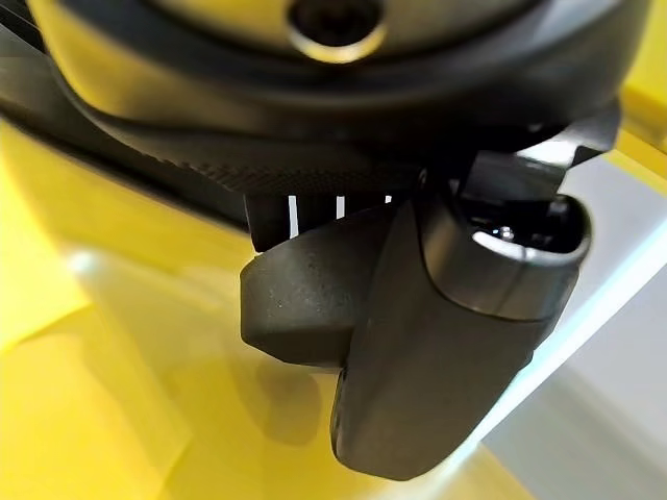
Which of the two, the spot at (224, 175) or the spot at (36, 400), is further from the camera? Answer in a sentence. -> I'd go with the spot at (36, 400).
The spot at (425, 423): how much farther than the spot at (292, 23)? [m] Answer in a sentence. -> The spot at (425, 423) sits 0.031 m further back.
Less than 0.2 m between the lens and the spot at (325, 325)? -> Yes
What's the range from the camera to the spot at (304, 269)? [m] Answer in a sentence. -> It's roughly 0.086 m from the lens.
Compute the depth of the spot at (92, 475) in camera coordinates. [m] Tell me briefly. -> Looks like 0.087 m.
